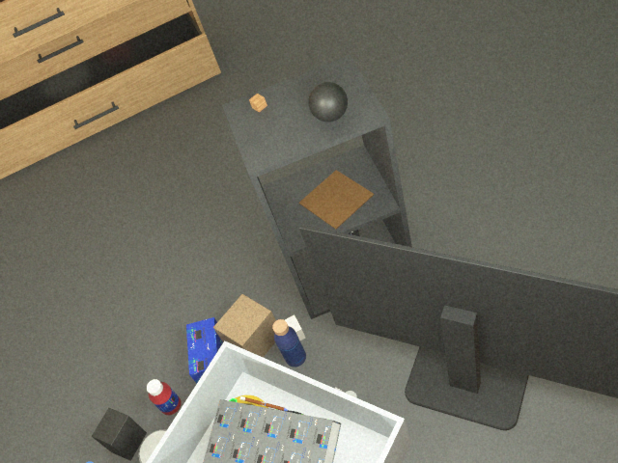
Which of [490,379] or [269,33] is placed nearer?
[490,379]

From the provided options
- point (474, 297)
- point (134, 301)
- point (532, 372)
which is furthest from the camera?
point (134, 301)

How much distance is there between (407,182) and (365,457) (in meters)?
0.689

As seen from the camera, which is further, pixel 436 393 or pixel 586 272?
pixel 586 272

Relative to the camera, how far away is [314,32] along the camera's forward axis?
216.1cm

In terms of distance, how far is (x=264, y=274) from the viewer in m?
1.644

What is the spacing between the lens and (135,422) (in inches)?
55.79

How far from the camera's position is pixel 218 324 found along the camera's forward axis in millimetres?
1467

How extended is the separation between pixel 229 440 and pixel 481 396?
1.598 ft

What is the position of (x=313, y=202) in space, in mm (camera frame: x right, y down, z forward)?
(9, -60, 1411)

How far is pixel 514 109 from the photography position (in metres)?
1.786

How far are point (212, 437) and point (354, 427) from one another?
0.918ft

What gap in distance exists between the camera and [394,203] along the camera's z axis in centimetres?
136.7

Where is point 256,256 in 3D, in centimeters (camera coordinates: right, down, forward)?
(-12.7, 5.9, 168.2)

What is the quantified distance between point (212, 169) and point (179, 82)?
0.356 m

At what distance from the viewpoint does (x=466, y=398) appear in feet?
4.418

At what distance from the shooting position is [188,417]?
1.358 m

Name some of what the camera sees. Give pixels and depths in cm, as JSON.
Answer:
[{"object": "ball", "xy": [327, 101], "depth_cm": 114.8}, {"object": "tile", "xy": [336, 199], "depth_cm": 140.2}]
